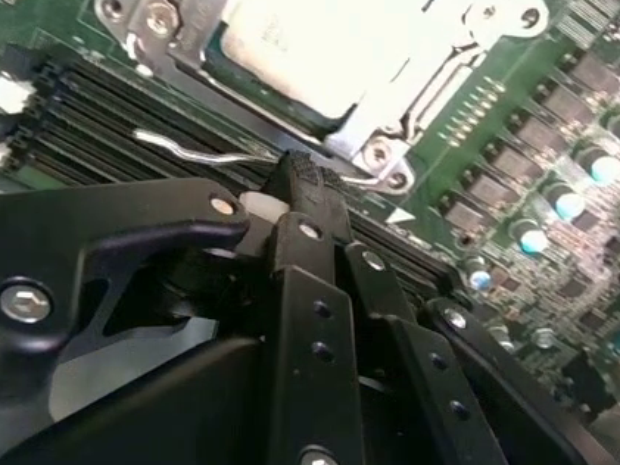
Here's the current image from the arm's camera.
distance camera point (27, 299)
In m, please. Just the number. 0.068
What distance separates point (218, 118) from the camera (m)? Just the number. 0.165
Report the depth value at point (112, 193). In m, please. Just the number. 0.095
distance point (229, 461) and point (329, 399)
In m, please. Just the number. 0.015
Point (27, 299) is how far from point (239, 162) (m)? Just the number. 0.109
